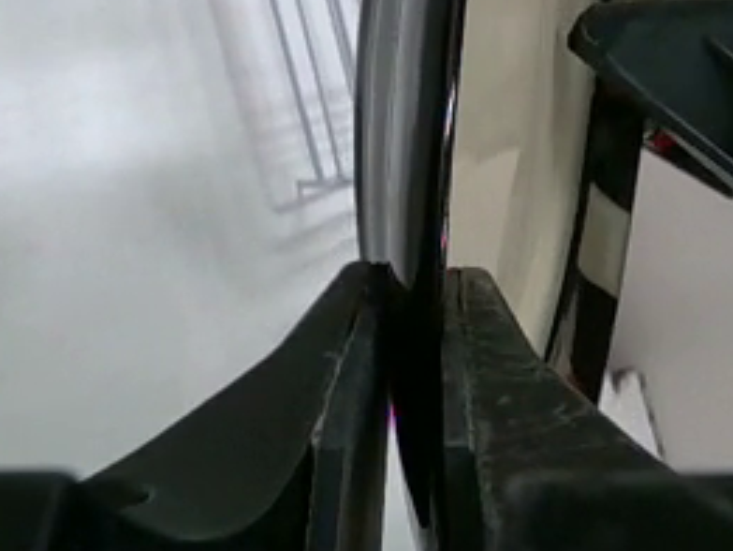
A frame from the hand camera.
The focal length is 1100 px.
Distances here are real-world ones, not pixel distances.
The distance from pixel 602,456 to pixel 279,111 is 41.4 cm.
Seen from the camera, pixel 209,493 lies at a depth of 7.6 cm.
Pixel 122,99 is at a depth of 39.1 cm.
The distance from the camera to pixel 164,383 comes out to 38.8 cm.
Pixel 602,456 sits 8.2 cm from the camera.
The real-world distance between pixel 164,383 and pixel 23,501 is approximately 35.8 cm.
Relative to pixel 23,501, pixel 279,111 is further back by 44.7 cm.
